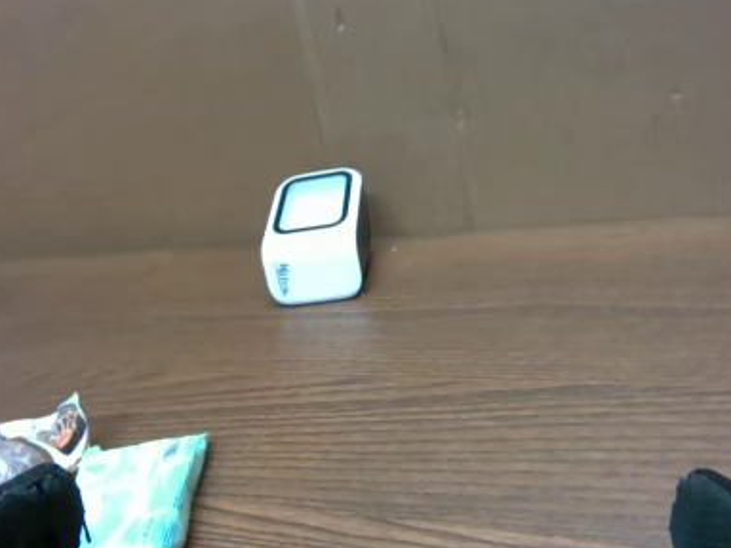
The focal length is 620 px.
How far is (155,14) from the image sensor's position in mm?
656

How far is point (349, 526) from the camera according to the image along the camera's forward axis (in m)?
0.33

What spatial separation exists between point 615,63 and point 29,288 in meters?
0.71

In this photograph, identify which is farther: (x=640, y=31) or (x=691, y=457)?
(x=640, y=31)

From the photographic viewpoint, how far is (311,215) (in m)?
0.57

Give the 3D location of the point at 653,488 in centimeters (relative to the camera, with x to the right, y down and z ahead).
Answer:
(14.4, 10.7, 30.3)

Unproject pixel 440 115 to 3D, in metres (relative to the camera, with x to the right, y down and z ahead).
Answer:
(0.073, -0.154, 0.597)

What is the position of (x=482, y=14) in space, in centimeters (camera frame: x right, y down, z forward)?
(10.4, -23.0, 54.1)

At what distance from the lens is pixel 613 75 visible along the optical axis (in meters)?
0.53

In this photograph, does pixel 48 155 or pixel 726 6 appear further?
pixel 48 155

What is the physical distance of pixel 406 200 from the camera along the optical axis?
0.66 metres

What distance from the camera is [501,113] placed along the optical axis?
576mm

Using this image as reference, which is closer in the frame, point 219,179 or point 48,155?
point 219,179

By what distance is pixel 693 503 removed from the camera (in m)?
0.09

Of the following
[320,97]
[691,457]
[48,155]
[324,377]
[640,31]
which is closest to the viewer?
[691,457]

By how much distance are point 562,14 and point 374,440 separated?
0.39m

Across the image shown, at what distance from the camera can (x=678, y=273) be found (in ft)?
1.56

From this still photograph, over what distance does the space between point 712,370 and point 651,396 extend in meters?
0.04

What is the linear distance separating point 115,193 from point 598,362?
0.64 meters

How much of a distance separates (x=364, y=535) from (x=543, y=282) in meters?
0.27

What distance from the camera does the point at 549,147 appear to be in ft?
1.89

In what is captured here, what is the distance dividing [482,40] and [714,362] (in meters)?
0.34

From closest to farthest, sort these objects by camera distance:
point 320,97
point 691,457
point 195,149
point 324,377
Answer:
point 691,457 → point 324,377 → point 320,97 → point 195,149
